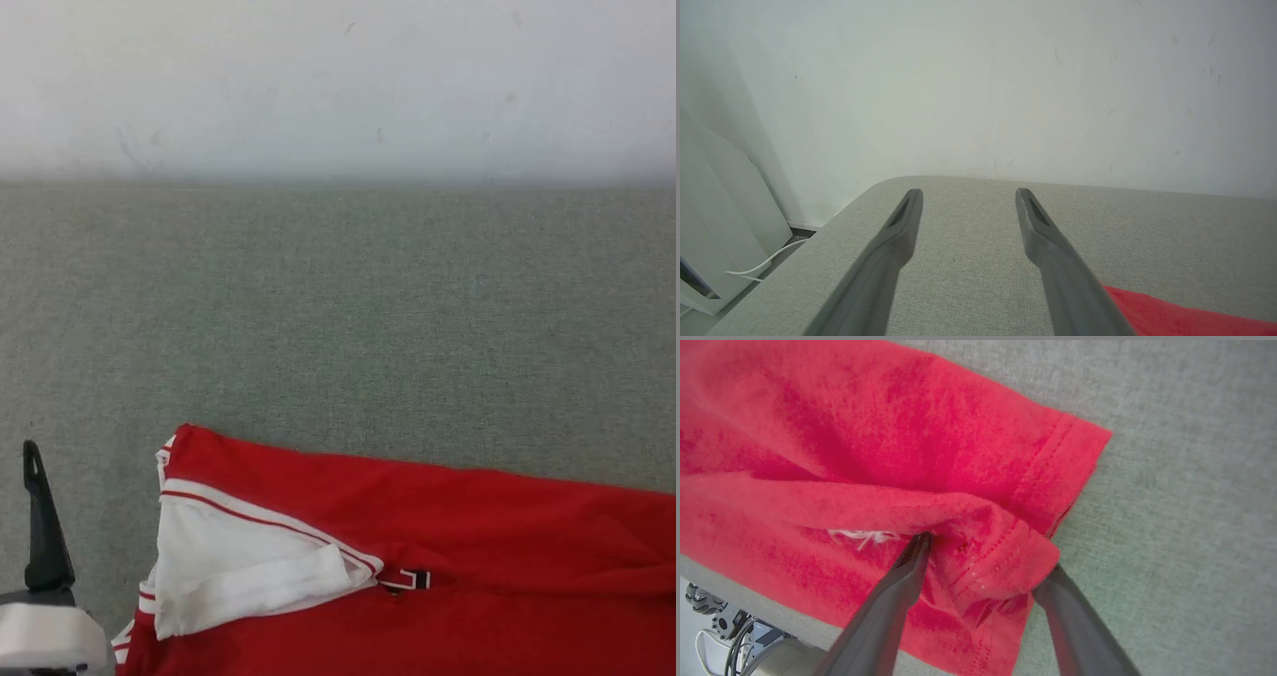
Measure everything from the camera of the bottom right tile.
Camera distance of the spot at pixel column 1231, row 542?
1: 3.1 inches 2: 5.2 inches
1
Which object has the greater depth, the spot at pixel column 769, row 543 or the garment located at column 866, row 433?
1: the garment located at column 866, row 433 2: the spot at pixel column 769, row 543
2
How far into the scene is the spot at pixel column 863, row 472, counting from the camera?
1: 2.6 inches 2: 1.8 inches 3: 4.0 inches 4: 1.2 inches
3
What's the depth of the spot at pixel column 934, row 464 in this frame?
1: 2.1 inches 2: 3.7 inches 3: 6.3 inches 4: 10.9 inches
2
